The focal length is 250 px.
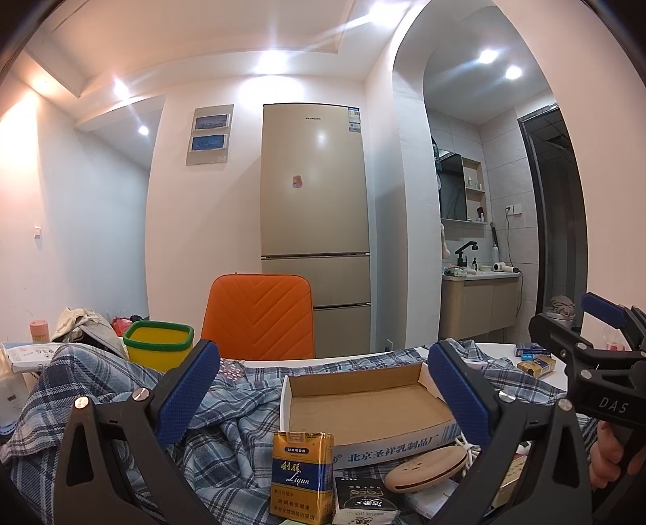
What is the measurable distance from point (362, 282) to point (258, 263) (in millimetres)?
743

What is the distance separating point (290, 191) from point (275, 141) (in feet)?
0.904

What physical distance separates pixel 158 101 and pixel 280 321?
2.243m

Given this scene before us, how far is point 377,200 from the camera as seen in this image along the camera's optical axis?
169.4 cm

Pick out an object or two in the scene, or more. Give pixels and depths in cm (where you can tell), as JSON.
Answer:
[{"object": "tall champagne-coloured fridge", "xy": [315, 218], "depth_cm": 114.1}, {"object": "beige rounded oval case", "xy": [424, 469], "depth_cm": 16.4}, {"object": "white counter", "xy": [559, 376]}, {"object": "crumpled blue-and-white plaid cloth", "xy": [226, 420], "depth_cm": 25.8}, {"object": "gold soft cigarette pack", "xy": [302, 473], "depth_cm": 15.0}, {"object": "black-and-white small carton", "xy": [361, 503]}]

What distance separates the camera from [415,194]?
4.280ft

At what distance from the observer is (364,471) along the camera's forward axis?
0.198 metres

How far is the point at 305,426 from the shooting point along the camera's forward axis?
28.3cm

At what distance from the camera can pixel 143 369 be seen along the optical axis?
21.9 centimetres

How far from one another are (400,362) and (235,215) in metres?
1.421

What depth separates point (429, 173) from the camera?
1.313 m

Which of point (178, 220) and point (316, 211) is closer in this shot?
point (316, 211)

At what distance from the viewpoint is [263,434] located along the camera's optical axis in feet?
0.876

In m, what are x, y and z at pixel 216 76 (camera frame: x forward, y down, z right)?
(1.438, -1.587, -0.866)

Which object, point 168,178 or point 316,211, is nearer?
point 316,211

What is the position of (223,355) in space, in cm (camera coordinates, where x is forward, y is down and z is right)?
(70.0, 26.9, -30.9)

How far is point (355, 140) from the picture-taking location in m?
1.158

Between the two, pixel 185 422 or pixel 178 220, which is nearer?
pixel 185 422
